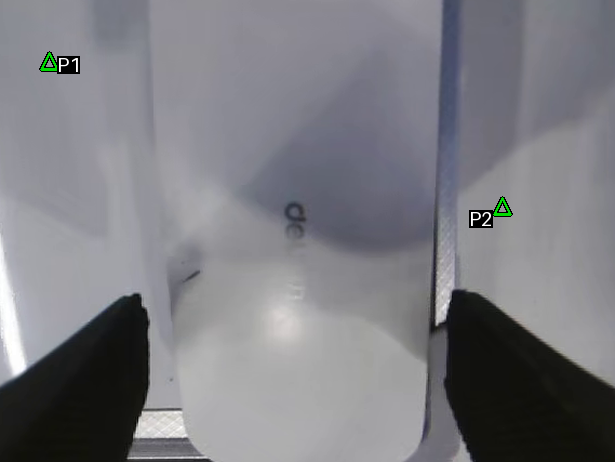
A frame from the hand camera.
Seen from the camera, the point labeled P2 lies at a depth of 15.8 cm.
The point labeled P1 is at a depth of 14.2 cm.
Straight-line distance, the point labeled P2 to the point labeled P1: 13.4 cm.
